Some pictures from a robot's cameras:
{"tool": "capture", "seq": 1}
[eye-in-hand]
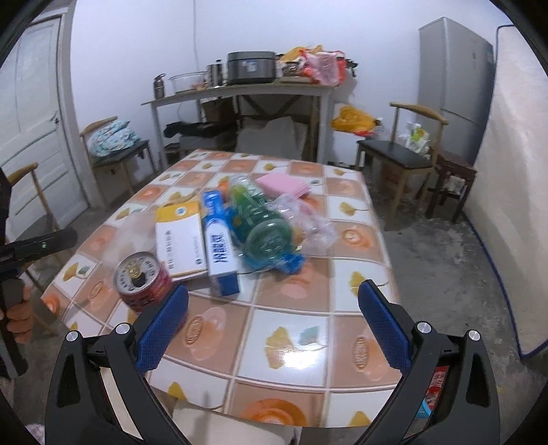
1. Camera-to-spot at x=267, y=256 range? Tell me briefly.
Depth: 0.285 m.
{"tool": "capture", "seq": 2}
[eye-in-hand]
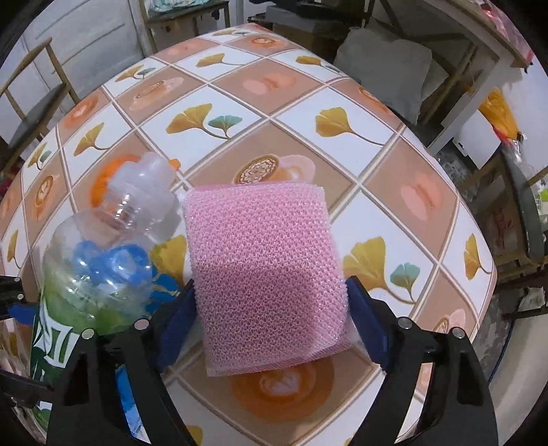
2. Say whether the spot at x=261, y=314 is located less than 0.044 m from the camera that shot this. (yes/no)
no
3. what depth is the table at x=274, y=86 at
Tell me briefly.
The table at x=274, y=86 sits about 0.197 m away.
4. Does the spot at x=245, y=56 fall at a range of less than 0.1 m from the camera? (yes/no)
no
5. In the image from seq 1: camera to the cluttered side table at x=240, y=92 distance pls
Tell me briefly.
0.906 m or so.
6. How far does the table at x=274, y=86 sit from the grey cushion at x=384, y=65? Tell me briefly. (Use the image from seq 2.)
About 0.948 m apart.
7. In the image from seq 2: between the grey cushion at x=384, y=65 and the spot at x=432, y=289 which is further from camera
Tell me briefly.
Probably the grey cushion at x=384, y=65.
